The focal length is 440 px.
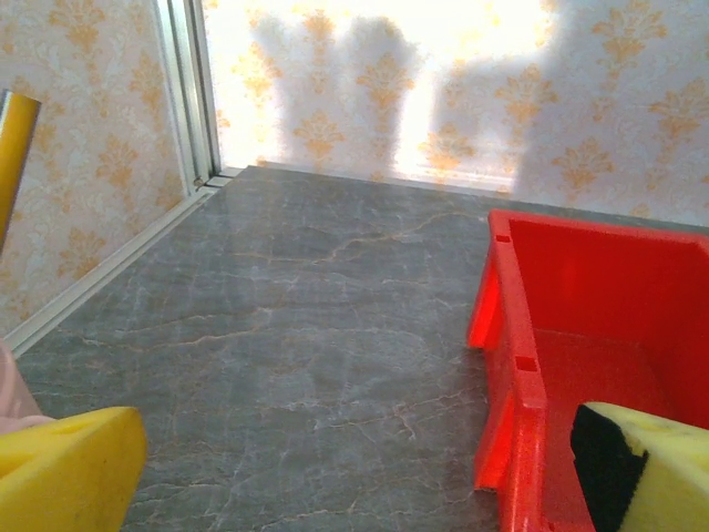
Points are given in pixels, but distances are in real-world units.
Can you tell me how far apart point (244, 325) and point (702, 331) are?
10.04 inches

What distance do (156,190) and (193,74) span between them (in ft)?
0.42

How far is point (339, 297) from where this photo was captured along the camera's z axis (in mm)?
309

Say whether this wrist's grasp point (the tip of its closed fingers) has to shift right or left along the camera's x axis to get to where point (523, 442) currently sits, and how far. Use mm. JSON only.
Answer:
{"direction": "right", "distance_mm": 56}

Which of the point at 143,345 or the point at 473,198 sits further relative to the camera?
the point at 473,198

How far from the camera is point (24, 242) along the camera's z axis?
1.078ft

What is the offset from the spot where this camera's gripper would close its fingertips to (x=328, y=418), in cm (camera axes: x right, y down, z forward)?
(-1.2, 4.4, 13.2)

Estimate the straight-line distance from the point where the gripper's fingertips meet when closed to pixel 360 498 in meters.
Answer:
0.12

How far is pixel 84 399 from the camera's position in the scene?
0.23 meters

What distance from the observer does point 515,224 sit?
9.64 inches

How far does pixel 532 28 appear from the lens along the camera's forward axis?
1.299 ft

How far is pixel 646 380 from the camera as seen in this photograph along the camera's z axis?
25.0cm

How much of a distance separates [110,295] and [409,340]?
0.21 m

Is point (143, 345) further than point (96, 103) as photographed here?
No

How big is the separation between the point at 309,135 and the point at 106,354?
33.2cm

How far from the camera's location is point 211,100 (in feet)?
1.63

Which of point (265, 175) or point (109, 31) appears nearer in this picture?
point (109, 31)

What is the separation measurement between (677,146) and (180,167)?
52.7cm

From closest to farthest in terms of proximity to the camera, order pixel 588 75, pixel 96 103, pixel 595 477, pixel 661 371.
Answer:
pixel 595 477
pixel 661 371
pixel 96 103
pixel 588 75

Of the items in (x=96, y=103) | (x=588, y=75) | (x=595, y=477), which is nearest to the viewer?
(x=595, y=477)

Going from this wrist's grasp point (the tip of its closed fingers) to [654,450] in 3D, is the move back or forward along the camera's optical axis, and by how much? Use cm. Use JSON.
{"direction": "back", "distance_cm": 2.5}

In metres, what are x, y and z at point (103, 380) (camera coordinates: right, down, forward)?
(-0.136, 0.063, 0.239)

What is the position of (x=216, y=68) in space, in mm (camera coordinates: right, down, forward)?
(-148, -221, 482)

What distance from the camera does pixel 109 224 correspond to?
1.350 ft

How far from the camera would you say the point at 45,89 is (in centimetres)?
32.6

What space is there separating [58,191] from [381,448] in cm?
32.5

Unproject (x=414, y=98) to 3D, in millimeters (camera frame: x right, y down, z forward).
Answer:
(69, -176, 453)
